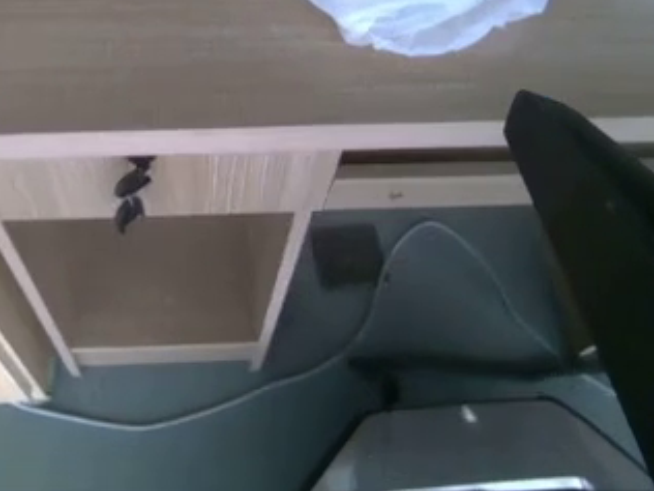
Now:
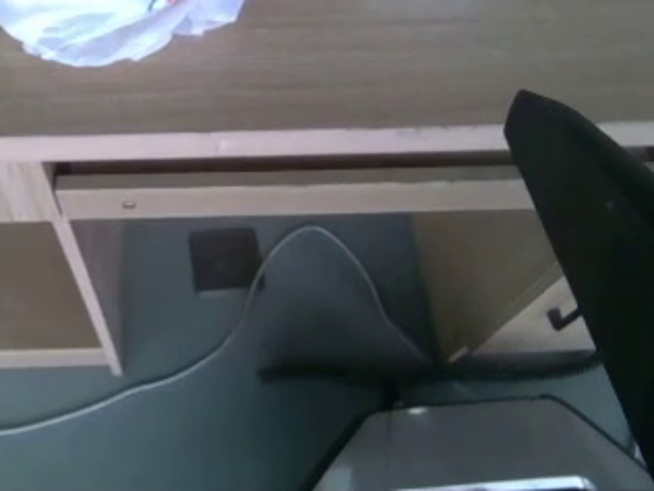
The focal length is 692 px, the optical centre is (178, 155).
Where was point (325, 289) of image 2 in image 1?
[452, 284]
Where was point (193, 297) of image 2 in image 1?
[321, 292]
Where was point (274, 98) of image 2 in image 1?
[593, 88]
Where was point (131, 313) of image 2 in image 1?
hidden
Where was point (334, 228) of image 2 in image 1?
[455, 224]
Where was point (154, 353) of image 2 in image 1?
[291, 348]
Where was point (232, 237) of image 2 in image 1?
[353, 233]
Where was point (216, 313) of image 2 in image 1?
[346, 309]
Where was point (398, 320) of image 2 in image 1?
[527, 314]
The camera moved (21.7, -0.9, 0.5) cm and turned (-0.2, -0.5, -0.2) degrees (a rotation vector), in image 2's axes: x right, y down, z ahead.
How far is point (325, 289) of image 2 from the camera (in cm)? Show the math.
In image 1: (452, 284)
Lens distortion: small
Corrected for the turn = (452, 284) rotated by (0.2, 0.5, 0.2) degrees = (458, 283)
Parallax in x = 458 - 325 = 133 px
Pixels from centre = 458 - 178 = 280 px
Depth = (focal length * move right - pixels from centre * move ahead) / parallax = (692 * 21.7 - 280 * 0.5) / 133 = (15016.4 - 140) / 133 = 14876.4 / 133 = 111.9 cm
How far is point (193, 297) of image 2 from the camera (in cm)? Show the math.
In image 1: (321, 292)
Lens distortion: small
Corrected for the turn = (321, 292) rotated by (0.2, 0.5, 0.2) degrees = (327, 290)
Parallax in x = 327 - 193 = 134 px
Pixels from centre = 327 - 178 = 149 px
Depth = (focal length * move right - pixels from centre * move ahead) / parallax = (692 * 21.7 - 149 * 0.5) / 134 = (15016.4 - 74.5) / 134 = 14941.9 / 134 = 111.5 cm
